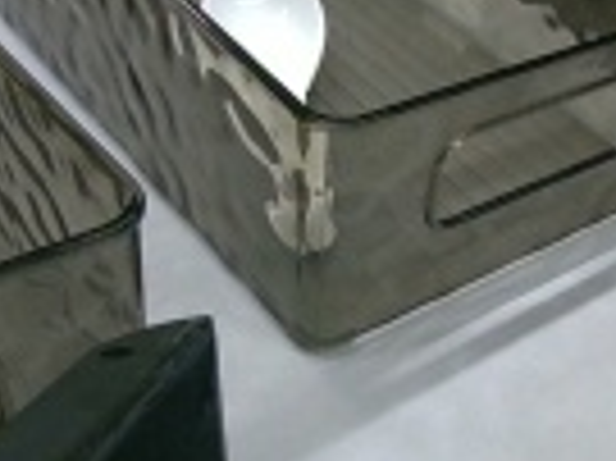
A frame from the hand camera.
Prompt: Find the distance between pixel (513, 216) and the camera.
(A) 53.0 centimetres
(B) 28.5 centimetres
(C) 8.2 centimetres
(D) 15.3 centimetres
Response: B

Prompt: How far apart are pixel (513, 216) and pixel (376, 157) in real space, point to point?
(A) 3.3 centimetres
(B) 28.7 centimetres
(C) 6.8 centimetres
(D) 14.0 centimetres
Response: C

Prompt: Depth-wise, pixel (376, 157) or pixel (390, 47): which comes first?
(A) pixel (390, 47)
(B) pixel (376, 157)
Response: B

